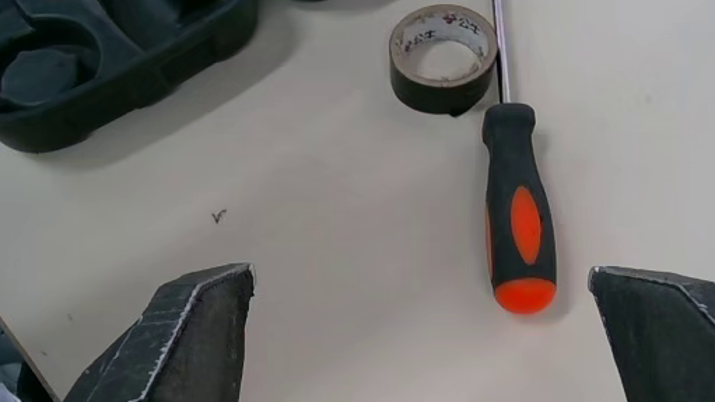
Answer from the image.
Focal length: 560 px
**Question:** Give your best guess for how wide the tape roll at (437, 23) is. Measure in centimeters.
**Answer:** roughly 4.7 centimetres

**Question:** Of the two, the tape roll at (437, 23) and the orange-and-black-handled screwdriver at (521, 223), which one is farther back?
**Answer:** I'd go with the tape roll.

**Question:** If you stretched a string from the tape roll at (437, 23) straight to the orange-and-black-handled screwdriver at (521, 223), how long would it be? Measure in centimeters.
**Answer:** Around 11.7 centimetres.

